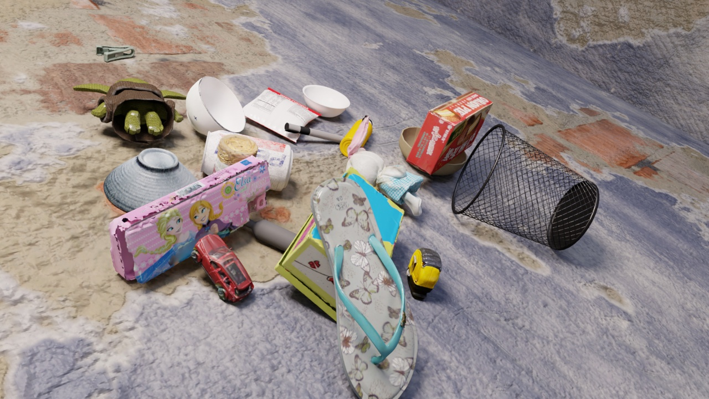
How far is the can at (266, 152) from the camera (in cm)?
82.2
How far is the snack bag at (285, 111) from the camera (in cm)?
104.8
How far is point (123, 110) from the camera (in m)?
0.81
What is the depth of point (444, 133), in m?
0.99
